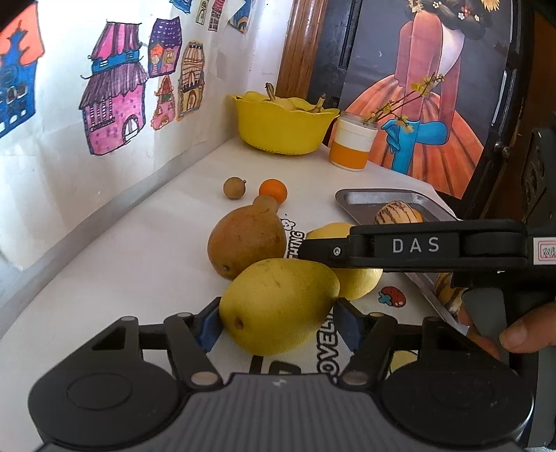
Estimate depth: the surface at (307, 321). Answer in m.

0.117 metres

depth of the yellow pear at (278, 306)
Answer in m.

0.114 metres

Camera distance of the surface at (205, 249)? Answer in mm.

212 millimetres

